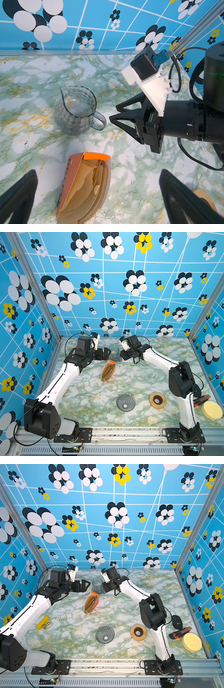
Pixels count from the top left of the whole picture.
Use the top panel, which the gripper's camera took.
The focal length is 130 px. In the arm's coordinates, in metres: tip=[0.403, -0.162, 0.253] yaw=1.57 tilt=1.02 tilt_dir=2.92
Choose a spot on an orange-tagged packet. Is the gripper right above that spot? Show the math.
Orange-tagged packet: pixel (85, 190)
Spot straight below the gripper: (63, 179)
Gap right in the image ≈ 0.032 m
Gap up in the image ≈ -0.016 m
Image right, in the arm's axes = (cos(yaw), sin(yaw)) = (cos(1.57), sin(1.57)) = (0.001, 1.000)
Image up, in the arm's axes = (-sin(yaw), cos(yaw)) = (-1.000, 0.001)
Move = gap right × image right + gap up × image up = 0.032 × (0.001, 1.000) + (-0.016) × (-1.000, 0.001) = (0.016, 0.032) m
Goal = tip + move = (0.403, -0.162) + (0.016, 0.032) = (0.419, -0.130) m
Length of the move = √(0.016² + 0.032²) = 0.036 m
Lined up (within 0.02 m)? 0.036 ≥ 0.02, so no
